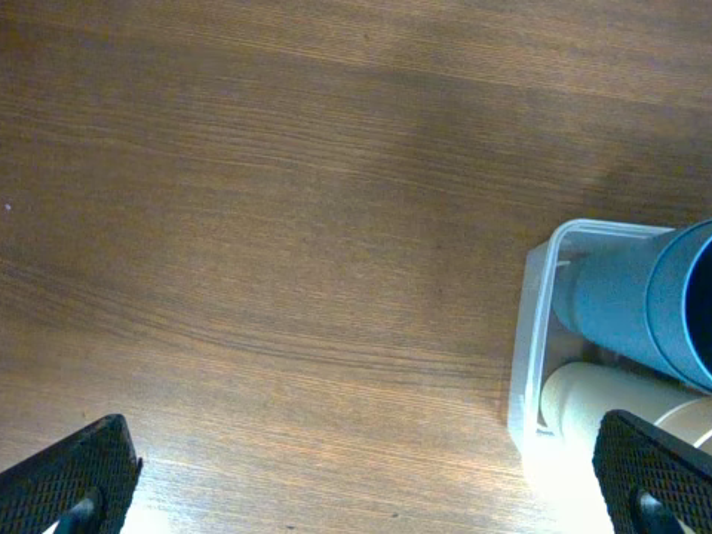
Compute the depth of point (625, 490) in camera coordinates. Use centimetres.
approximately 8.4 centimetres
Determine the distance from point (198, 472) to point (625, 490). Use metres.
approximately 0.410 metres
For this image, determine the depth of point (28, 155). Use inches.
approximately 17.7 inches
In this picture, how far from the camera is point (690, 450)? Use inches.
approximately 2.9 inches
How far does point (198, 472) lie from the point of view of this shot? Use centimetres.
approximately 42.2 centimetres
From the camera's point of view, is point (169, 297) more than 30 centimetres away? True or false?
true
